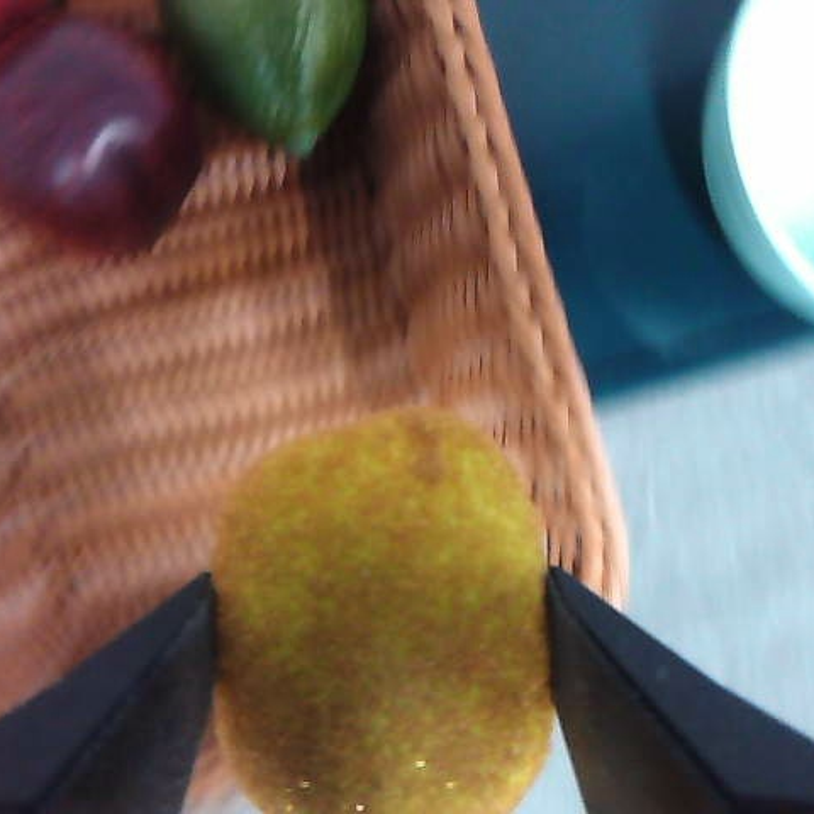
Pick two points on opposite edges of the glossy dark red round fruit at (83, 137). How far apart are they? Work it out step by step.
True size ≈ 5.4 cm
Edge pixels: (38, 223), (135, 38)
Size in the image = √((135 - 38)² + (223 - 38)²) = 209 px
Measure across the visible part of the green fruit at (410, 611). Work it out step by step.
True size ≈ 4.7 cm
Edge pixels: (220, 614), (543, 610)
Size in the image = √((543 - 220)² + (614 - 610)²) = 323 px
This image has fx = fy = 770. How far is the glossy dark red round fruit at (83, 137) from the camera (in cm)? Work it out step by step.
Depth = focal length × true size / size in the image = 770 × 5.4 / 209 = 19.9 cm
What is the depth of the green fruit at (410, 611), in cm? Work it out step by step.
Depth = focal length × true size / size in the image = 770 × 4.7 / 323 = 11.2 cm
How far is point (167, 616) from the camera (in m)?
0.11
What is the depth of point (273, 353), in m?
0.25
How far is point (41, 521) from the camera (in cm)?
24.5
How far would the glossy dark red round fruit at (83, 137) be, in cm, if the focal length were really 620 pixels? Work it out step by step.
Depth = focal length × true size / size in the image = 620 × 5.4 / 209 = 16.0 cm
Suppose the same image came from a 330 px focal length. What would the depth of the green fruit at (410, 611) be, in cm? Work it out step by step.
Depth = focal length × true size / size in the image = 330 × 4.7 / 323 = 4.8 cm
